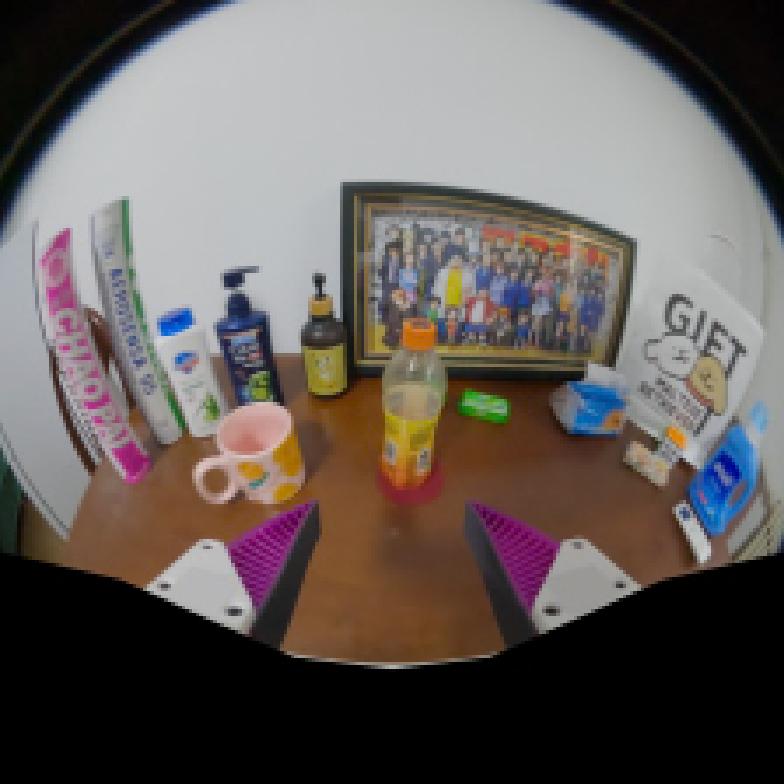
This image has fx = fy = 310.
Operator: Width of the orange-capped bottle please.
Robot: ~5.7 centimetres
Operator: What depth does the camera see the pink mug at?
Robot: ~29.1 centimetres
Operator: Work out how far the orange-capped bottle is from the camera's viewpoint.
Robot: ~28.6 centimetres
